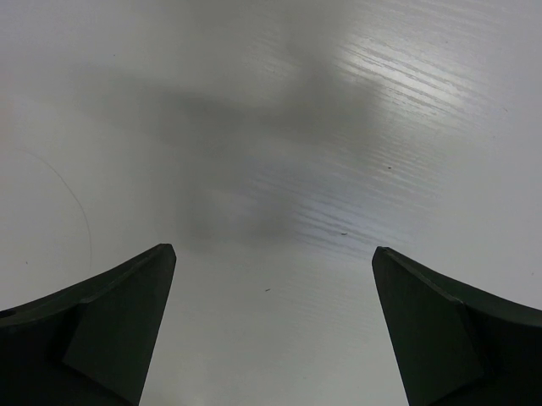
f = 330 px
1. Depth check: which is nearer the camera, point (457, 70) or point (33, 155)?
Point (457, 70).
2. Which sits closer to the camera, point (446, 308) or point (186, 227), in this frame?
Point (446, 308).
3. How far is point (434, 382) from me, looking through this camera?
9.3 cm.
